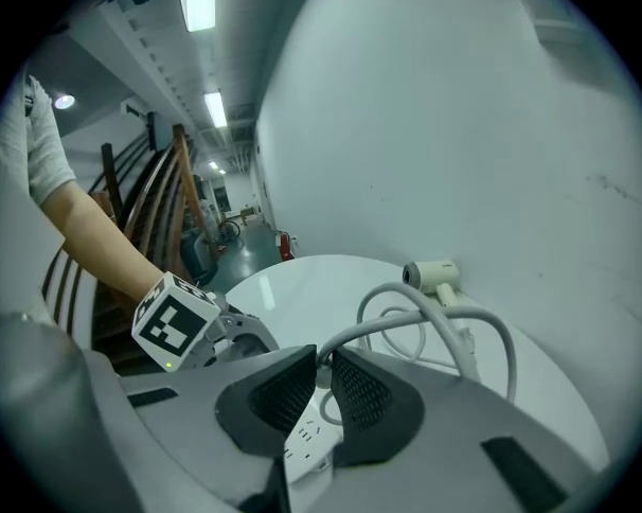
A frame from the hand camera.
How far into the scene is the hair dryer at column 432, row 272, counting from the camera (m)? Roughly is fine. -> Roughly 0.30 meters.
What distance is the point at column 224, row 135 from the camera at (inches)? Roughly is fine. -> About 98 inches.
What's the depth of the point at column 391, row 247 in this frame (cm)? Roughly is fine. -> About 50 centimeters from the camera.
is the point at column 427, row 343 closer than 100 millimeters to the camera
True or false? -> false
